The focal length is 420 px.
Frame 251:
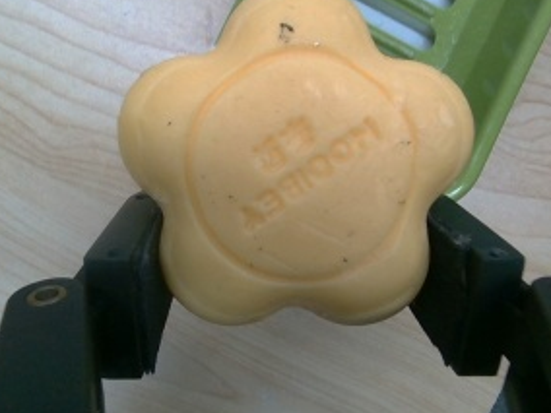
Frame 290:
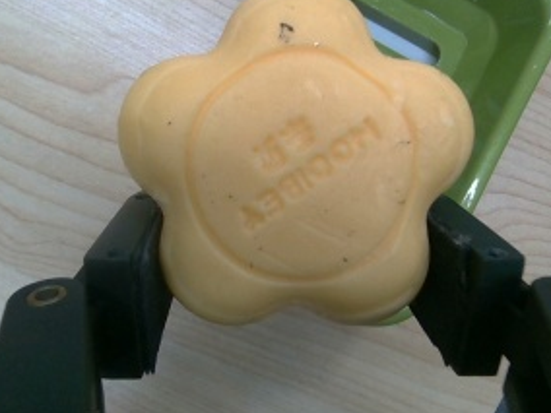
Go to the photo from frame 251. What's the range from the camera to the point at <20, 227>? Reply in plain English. The camera is 15.7 cm from the point at <20, 227>.
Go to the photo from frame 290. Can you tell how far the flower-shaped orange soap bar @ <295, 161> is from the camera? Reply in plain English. 6.9 cm from the camera.
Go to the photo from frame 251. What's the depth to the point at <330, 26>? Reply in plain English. Depth: 7.1 cm.
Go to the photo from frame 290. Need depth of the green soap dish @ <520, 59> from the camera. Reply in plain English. The camera is 14.1 cm from the green soap dish @ <520, 59>.
